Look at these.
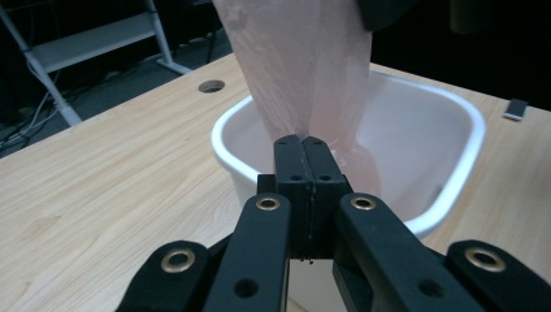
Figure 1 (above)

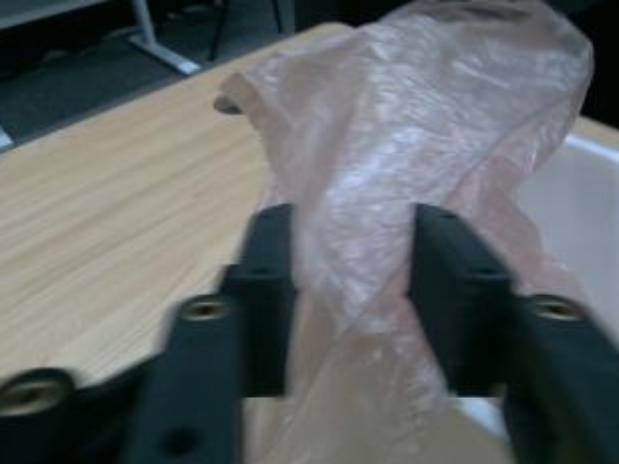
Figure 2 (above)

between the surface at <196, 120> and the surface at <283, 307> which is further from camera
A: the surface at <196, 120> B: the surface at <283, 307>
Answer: A
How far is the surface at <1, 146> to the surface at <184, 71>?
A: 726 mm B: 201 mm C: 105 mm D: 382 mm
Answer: A
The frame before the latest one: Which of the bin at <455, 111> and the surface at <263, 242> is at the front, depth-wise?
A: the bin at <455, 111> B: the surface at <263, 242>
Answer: B
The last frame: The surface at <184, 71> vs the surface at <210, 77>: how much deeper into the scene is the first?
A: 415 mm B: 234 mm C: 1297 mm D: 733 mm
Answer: C
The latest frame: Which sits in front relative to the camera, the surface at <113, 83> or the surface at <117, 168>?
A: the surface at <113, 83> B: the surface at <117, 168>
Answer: B
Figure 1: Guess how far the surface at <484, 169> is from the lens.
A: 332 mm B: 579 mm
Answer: A
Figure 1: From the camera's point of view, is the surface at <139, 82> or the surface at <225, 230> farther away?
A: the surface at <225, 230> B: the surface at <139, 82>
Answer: B
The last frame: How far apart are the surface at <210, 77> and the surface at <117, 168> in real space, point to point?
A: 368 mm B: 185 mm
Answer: B
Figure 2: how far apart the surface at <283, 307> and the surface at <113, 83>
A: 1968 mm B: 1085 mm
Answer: A
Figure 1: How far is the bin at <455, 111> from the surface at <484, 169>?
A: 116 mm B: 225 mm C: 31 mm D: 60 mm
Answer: B
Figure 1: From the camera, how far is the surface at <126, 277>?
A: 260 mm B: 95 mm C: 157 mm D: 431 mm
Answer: A
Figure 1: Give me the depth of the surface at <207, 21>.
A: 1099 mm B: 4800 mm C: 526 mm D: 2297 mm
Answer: D
